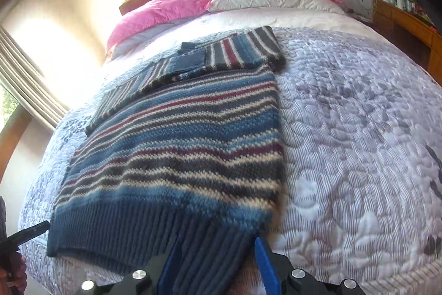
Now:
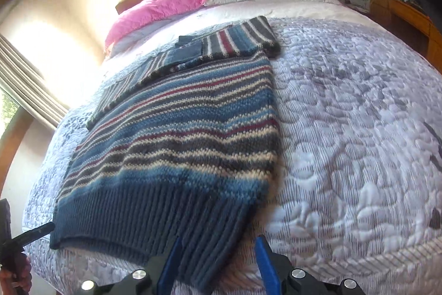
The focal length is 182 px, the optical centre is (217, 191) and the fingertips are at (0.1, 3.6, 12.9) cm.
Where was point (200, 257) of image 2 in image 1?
[202, 281]
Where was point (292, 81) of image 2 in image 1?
[297, 100]
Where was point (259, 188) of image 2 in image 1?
[262, 218]
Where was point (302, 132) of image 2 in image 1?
[307, 157]
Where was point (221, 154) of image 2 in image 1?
[224, 178]
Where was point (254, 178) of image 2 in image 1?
[257, 207]
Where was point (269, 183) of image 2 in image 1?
[272, 212]
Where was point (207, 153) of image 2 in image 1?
[209, 176]
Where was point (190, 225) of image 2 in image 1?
[192, 249]
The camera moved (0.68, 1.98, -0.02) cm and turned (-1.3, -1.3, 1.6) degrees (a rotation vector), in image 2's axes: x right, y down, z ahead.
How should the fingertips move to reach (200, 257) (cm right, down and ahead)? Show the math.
Match in image 1: (202, 281)
Lens distortion: too large to triangulate
Estimated depth ≈ 15.4 cm
Right of the camera ≈ -1.5 cm
Down from the camera ≈ 5.8 cm
Offset = (right, down, depth) - fingertips = (-1.5, 5.8, 15.4) - (0.1, 3.6, 12.9) = (-1.6, 2.2, 2.5) cm
Between the fingers? no
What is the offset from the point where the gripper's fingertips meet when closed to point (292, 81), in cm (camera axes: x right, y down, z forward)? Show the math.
Match in image 1: (297, 100)
Lens distortion: too large to triangulate
Estimated depth ≈ 20.0 cm
Right of the camera ≈ 10.2 cm
Down from the camera ≈ -15.1 cm
Offset = (right, down, depth) - fingertips = (10.2, -15.1, 20.0) - (0.1, 3.6, 12.9) = (10.1, -18.7, 7.1) cm
Between the fingers? no
